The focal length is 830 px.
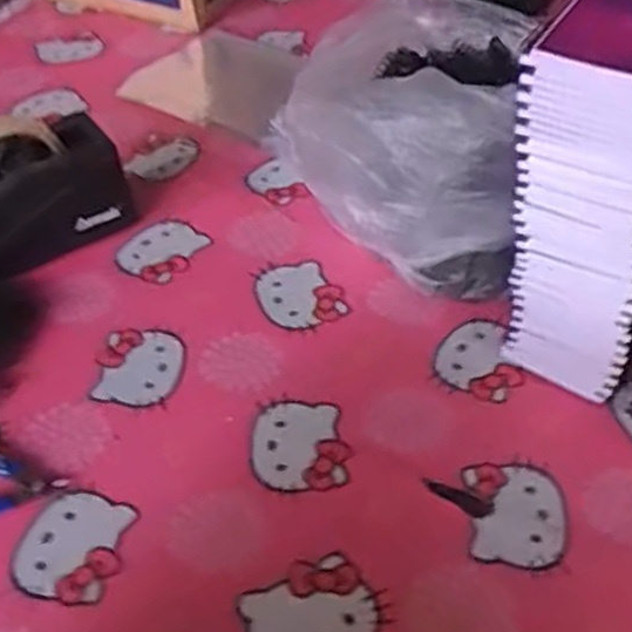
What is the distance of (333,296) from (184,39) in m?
0.53

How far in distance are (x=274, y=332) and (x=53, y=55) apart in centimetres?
59.7

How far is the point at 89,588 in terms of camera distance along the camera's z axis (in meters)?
0.57

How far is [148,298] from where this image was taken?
756 millimetres

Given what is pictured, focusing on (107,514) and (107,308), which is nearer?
(107,514)

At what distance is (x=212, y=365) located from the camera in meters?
0.70

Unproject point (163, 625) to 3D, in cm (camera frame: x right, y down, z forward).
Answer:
(-9.7, 19.8, 54.3)

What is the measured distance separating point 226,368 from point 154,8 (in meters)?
0.65

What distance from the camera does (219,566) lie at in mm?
567

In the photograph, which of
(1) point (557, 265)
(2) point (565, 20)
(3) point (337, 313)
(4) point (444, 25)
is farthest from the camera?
(4) point (444, 25)

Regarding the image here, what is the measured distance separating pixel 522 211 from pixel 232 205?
0.38 meters

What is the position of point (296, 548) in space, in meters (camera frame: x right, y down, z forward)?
(-0.013, 0.158, 0.570)

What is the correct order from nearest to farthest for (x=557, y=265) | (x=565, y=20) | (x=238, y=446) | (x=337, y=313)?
(x=565, y=20) → (x=557, y=265) → (x=238, y=446) → (x=337, y=313)

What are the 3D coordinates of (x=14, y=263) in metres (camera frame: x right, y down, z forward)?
(-0.275, -0.049, 0.784)

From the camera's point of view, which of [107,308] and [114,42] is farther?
[114,42]

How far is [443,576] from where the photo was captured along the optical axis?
0.54 m

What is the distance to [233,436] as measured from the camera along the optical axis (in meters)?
0.64

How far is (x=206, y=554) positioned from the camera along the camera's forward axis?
577mm

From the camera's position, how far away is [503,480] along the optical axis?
0.59m

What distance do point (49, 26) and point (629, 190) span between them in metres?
0.88

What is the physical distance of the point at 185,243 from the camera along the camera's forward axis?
80.6 cm

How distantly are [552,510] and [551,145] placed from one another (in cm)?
25.3
